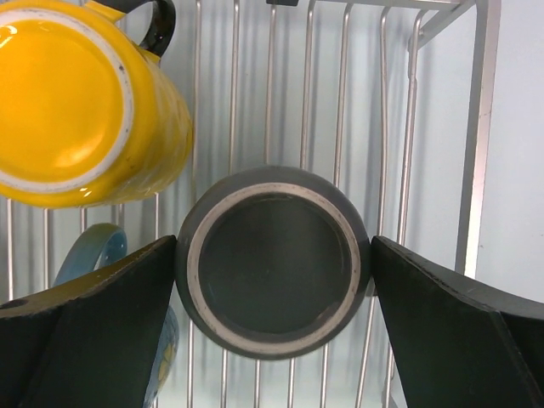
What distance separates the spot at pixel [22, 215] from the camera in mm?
250 mm.

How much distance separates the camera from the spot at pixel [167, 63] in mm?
245 mm.

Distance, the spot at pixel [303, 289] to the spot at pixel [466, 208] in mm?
105 mm.

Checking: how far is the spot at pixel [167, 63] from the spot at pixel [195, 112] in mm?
42 mm.

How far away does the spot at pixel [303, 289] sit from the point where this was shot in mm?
138 mm.

